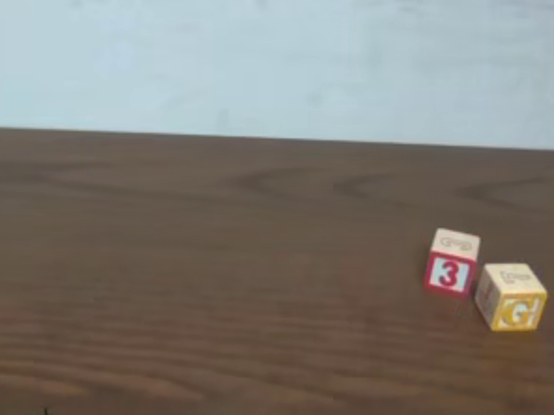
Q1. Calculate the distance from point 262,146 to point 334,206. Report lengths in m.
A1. 0.133 m

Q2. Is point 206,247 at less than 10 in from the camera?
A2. no

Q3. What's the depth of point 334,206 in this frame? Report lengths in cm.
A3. 50.3 cm

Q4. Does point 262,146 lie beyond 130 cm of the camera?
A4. no

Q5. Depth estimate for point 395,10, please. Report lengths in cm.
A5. 55.4 cm

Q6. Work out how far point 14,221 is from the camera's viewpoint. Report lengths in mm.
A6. 471 mm

